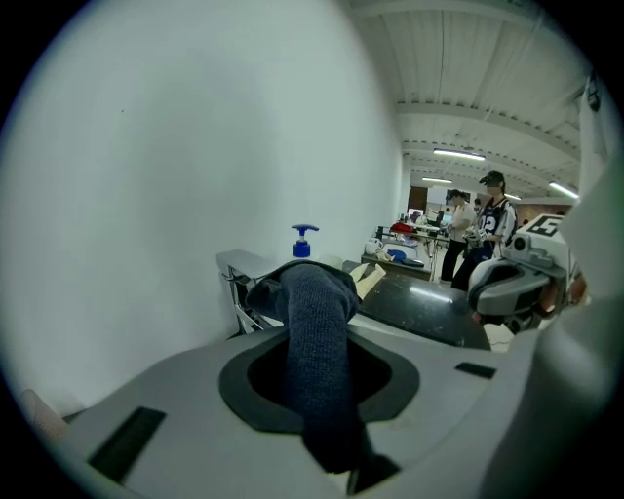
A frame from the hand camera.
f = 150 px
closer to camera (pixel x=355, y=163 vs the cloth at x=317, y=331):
The cloth at x=317, y=331
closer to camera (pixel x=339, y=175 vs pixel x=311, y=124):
Pixel x=311, y=124
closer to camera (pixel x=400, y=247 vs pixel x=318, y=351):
Pixel x=318, y=351
